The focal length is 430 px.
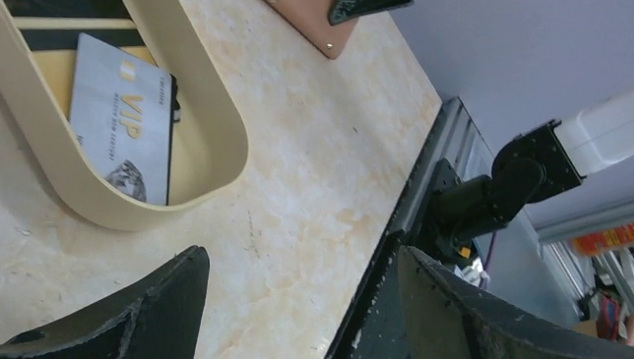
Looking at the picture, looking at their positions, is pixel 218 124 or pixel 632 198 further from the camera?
pixel 632 198

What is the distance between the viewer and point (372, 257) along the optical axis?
14.73 inches

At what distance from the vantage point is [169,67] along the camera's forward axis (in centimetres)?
27.0

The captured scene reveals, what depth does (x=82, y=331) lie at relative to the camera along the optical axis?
7.3 cm

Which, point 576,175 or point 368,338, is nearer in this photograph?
point 368,338

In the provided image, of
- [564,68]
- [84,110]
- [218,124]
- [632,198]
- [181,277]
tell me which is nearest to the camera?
[181,277]

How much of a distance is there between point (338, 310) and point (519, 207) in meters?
0.216

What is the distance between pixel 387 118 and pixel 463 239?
161 mm

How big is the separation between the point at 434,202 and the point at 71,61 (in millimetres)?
377

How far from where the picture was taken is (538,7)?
630mm

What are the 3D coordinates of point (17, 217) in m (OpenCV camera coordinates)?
(-0.132, 0.017, 0.179)

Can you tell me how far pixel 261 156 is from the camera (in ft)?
1.029

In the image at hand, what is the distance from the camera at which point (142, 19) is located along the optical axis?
0.267 meters

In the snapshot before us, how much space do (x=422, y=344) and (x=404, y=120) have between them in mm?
445

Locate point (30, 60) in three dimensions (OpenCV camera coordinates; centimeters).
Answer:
(-11.5, -4.8, 16.8)

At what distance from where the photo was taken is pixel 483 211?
1.443 feet

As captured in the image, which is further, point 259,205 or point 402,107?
point 402,107

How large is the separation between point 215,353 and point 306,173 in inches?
6.48

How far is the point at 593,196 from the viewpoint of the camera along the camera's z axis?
2.381ft

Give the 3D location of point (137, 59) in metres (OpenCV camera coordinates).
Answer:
(-0.105, -0.070, 0.246)

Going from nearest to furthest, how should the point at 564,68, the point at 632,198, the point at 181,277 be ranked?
the point at 181,277, the point at 564,68, the point at 632,198

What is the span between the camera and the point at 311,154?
36.2cm

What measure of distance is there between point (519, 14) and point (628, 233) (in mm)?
580
